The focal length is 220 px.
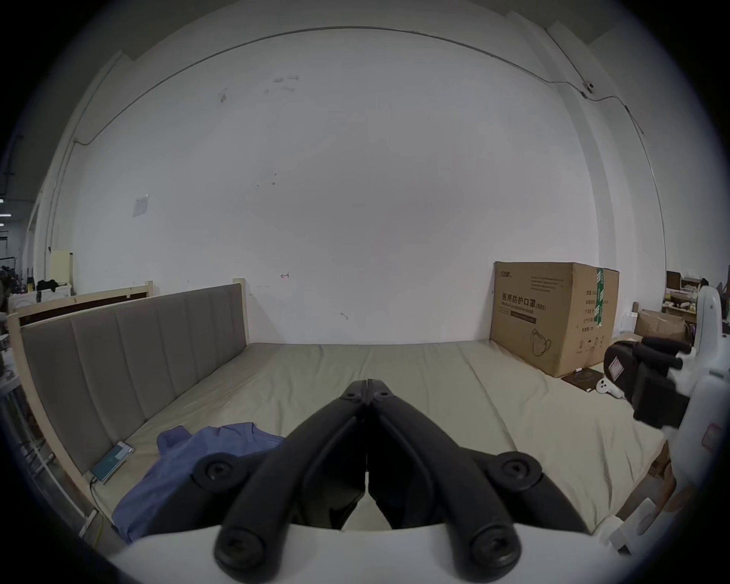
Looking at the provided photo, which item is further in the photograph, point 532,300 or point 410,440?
point 532,300

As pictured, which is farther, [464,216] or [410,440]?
[464,216]

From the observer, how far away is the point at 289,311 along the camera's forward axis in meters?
1.165

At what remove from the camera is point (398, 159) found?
3.575 ft

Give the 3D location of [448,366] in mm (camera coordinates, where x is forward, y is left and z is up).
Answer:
(876, -365, -325)

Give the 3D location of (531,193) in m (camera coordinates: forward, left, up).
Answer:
(1.124, -1.170, 0.704)

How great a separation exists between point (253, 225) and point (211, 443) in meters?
1.099

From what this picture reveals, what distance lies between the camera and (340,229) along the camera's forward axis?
3.701 feet

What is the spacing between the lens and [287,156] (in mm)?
1061

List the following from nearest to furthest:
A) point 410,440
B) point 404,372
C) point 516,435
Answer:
point 410,440 → point 516,435 → point 404,372

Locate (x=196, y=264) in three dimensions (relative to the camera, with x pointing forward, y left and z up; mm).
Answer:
(1102, 1078, 181)

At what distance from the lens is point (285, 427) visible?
19.15 inches

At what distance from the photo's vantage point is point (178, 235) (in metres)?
1.068

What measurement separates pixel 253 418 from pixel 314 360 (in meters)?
0.455

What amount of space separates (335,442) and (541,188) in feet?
6.137

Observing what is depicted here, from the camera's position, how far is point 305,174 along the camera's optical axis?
1.082 metres

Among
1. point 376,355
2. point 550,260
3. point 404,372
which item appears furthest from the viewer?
point 550,260

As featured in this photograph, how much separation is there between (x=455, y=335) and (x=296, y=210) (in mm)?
1174

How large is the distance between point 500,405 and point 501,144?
158.4cm

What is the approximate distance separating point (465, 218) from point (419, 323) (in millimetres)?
679

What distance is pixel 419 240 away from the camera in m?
1.152

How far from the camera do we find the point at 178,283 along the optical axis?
1104 millimetres
